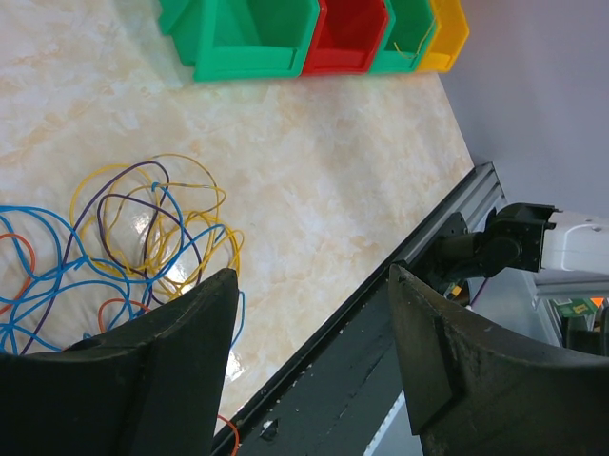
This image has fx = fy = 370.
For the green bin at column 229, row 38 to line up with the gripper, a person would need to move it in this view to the right.
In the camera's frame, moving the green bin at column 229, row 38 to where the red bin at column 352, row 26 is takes 13.0 centimeters right, 5.7 centimeters up and 8.2 centimeters forward.
